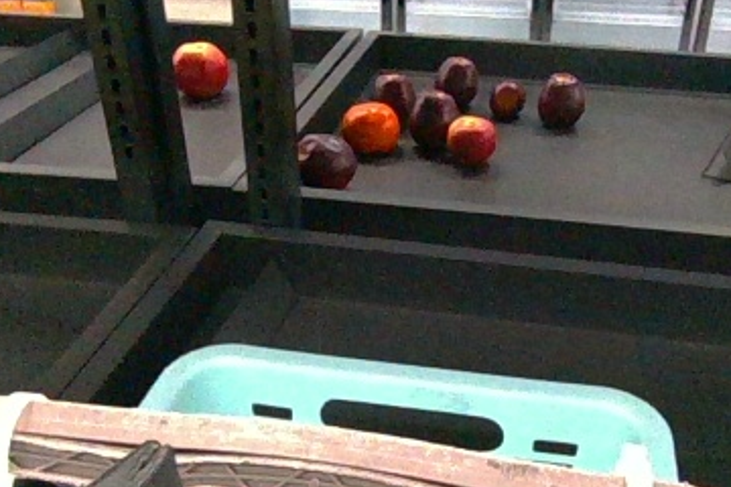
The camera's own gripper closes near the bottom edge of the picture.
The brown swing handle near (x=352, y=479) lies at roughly 0.25 metres from the camera.
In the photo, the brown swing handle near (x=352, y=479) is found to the left of the gripper.
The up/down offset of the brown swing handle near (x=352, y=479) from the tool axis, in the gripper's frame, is 0.11 metres down.
